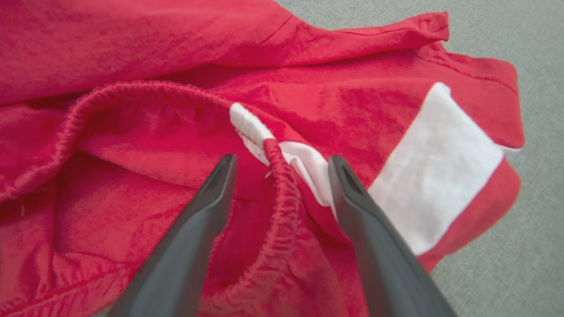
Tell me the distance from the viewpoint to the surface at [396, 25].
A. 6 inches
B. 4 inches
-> A. 6 inches
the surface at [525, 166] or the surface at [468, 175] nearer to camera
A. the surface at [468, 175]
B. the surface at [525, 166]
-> A. the surface at [468, 175]
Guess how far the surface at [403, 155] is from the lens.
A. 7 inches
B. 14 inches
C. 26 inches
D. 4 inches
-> D. 4 inches
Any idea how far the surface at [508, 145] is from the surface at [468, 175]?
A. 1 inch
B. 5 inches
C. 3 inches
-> C. 3 inches
